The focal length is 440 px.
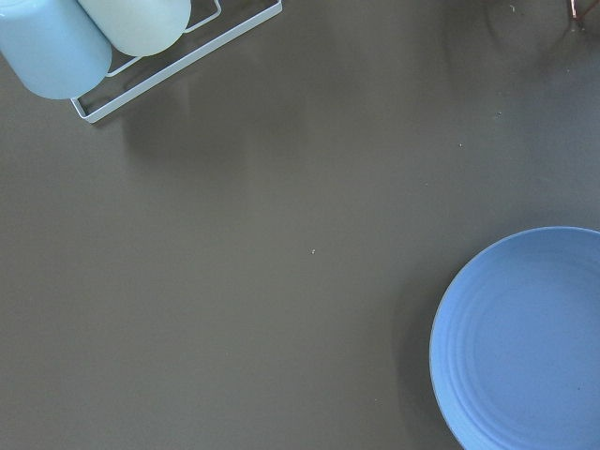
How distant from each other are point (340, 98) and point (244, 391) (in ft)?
0.95

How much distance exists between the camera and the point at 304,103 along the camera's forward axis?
16.70 inches

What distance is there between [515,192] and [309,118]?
20.5cm

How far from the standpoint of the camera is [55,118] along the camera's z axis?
43.7cm

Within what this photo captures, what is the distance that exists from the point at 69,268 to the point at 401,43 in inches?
15.29

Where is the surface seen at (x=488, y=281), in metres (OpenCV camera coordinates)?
(0.167, 0.048, 0.388)

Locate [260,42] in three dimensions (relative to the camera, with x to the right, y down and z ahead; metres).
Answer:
(-0.040, -0.184, 0.433)

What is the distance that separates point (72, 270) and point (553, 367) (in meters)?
0.45

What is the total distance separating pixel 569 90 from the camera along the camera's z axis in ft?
1.35

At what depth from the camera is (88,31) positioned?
0.33 metres

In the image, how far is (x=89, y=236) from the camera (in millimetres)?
422

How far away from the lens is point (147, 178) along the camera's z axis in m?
0.42

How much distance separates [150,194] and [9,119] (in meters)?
0.17

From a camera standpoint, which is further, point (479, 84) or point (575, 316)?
point (479, 84)

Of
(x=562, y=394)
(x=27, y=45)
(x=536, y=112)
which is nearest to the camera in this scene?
(x=27, y=45)

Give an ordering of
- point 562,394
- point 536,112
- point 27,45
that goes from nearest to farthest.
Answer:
point 27,45
point 562,394
point 536,112

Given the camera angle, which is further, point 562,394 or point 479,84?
point 479,84

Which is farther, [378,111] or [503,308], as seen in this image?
[378,111]

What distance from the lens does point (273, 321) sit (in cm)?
40.4

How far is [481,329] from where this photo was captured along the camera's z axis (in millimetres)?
389

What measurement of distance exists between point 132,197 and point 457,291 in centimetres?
31.5

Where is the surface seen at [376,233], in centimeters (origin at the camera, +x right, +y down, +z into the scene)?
(7.1, 0.6, 40.8)

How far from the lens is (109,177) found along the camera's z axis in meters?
0.43
